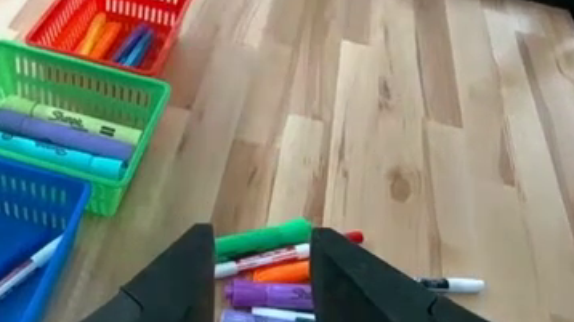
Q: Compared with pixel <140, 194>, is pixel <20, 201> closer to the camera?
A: yes
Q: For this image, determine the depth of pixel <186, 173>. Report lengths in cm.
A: approx. 42.6 centimetres
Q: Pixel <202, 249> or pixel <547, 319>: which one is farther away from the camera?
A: pixel <547, 319>
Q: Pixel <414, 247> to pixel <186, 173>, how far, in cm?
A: approx. 19.4 centimetres
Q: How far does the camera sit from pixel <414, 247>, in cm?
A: approx. 43.2 centimetres
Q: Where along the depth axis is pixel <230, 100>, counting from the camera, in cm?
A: approx. 49.5 centimetres
